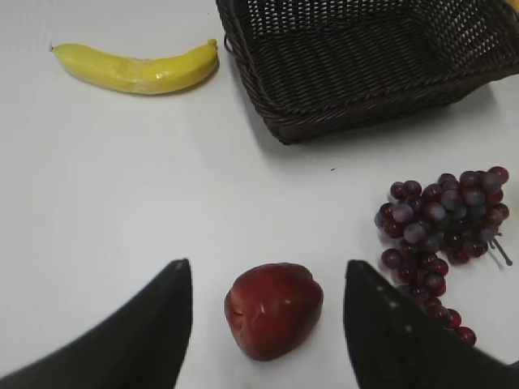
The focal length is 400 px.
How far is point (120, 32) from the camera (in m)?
0.490
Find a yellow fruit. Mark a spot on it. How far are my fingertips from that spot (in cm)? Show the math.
Where the fingertips would meet: pixel (269, 290), depth ≈ 12.0 cm
Yellow fruit: pixel (107, 70), depth ≈ 43.8 cm
Ahead = object depth - fingertip depth = 43.8 - 12.0 = 31.8 cm
Right of the fingertips ≈ -17.1 cm
Down from the fingertips ≈ -15.5 cm
Distance = √(ahead² + right² + down²) = √(31.8² + (-17.1)² + (-15.5)²) = 39.3 cm
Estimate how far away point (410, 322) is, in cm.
8.4
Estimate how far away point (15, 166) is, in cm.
42.2
